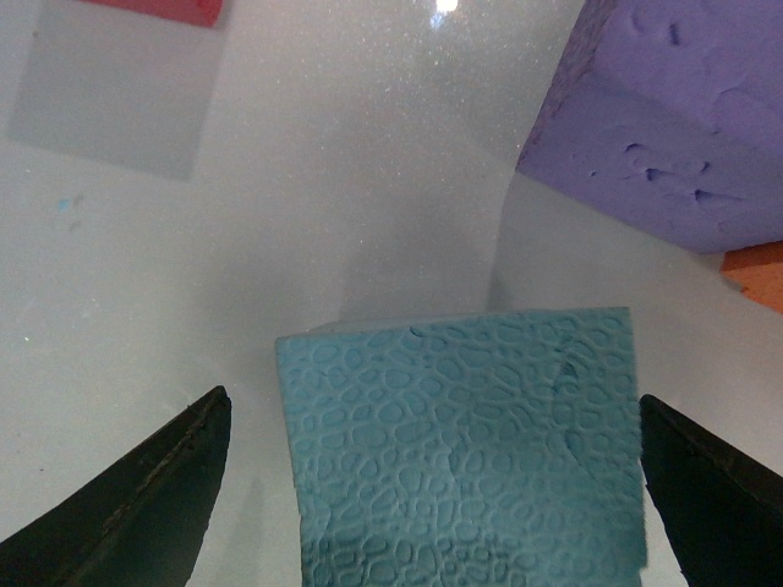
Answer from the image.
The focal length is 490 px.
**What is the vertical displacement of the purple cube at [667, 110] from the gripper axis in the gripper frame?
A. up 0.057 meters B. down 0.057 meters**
A

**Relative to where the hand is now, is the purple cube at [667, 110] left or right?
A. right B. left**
A

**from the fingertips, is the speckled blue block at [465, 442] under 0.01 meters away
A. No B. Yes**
A

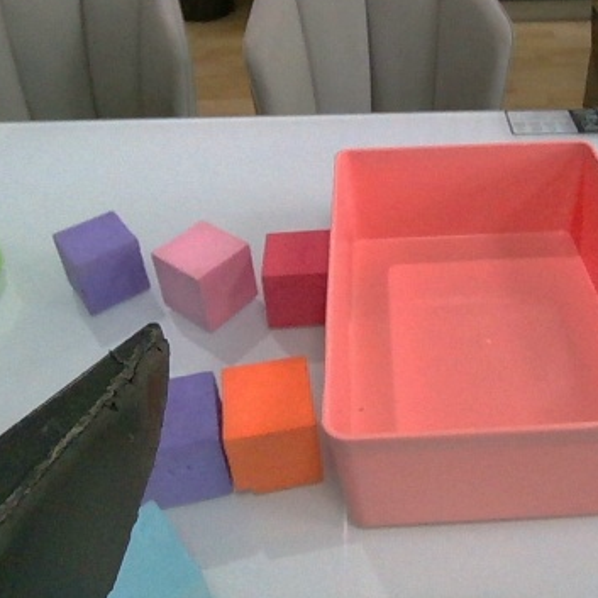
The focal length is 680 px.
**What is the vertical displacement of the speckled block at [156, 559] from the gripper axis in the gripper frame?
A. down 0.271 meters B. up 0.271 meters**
A

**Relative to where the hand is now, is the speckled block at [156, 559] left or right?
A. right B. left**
B

